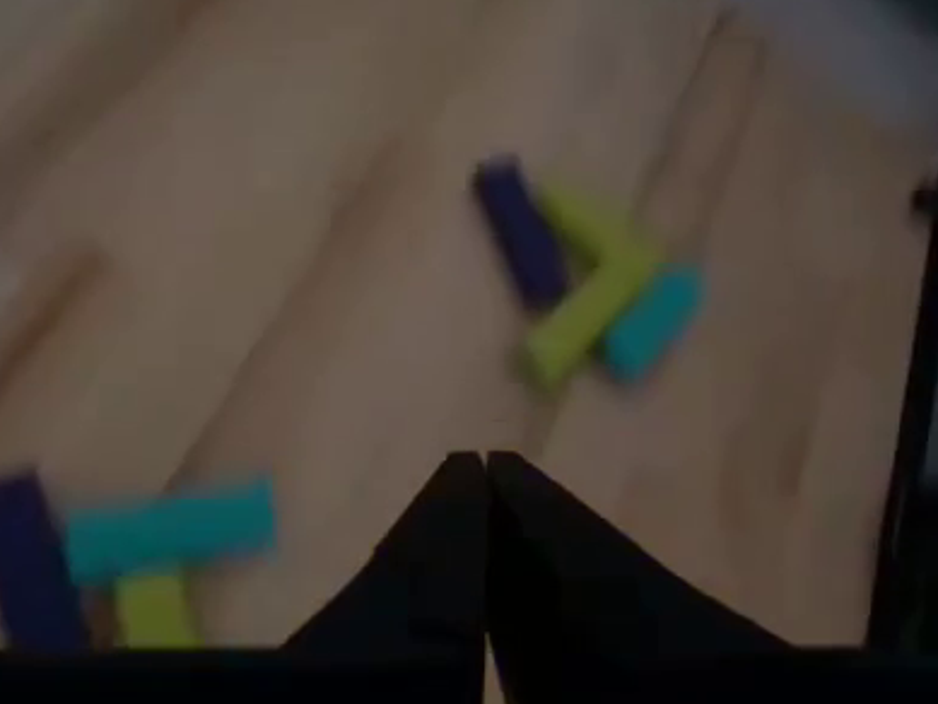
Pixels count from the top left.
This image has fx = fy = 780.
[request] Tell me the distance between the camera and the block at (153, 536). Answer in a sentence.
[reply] The camera sees the block at (153, 536) at a depth of 11.3 inches.
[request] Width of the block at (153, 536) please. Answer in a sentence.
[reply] The breadth of the block at (153, 536) is about 1.0 inches.
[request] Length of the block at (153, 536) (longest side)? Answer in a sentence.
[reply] The object referred to as the block at (153, 536) is roughly 3.0 inches long.
